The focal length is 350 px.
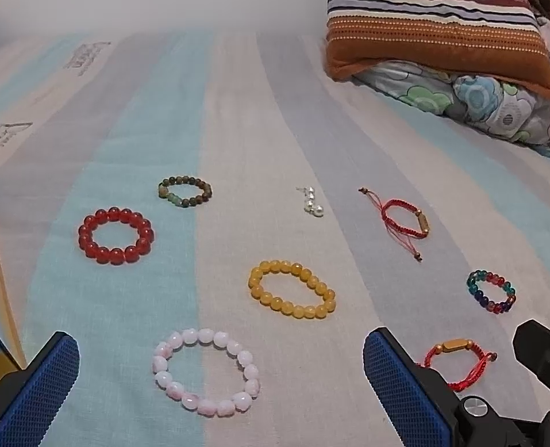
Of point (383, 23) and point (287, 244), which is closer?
point (287, 244)

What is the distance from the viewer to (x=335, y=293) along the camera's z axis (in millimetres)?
303

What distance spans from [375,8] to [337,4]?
0.108 metres

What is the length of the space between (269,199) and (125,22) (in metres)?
1.079

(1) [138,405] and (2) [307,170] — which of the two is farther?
(2) [307,170]

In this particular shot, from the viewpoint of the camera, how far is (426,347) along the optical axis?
269mm

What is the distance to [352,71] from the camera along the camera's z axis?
2.914ft

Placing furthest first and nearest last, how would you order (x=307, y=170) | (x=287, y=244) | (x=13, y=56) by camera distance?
(x=13, y=56), (x=307, y=170), (x=287, y=244)

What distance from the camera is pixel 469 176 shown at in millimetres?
547

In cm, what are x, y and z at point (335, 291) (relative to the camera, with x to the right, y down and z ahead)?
(5.4, 5.9, 30.3)

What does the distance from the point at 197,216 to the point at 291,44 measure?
3.117 ft

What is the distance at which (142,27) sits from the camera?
1065 mm

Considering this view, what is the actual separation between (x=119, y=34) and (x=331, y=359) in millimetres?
1218

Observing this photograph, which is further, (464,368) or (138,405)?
(464,368)

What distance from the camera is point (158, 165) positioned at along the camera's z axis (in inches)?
17.06

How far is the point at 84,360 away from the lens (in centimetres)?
21.3

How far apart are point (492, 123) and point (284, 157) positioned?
635mm

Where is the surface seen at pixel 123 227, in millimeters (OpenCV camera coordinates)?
(-149, 3, 326)

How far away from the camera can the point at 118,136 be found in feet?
1.634

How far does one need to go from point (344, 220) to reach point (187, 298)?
0.195m

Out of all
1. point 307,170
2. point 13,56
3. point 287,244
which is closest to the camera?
point 287,244

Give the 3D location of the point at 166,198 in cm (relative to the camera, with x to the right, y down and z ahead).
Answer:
(-11.7, -2.8, 37.1)

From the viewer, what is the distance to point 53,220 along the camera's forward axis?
31.9cm
